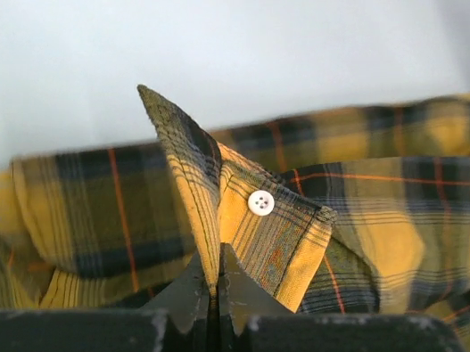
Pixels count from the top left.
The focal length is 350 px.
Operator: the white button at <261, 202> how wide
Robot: Around 0.014 m.
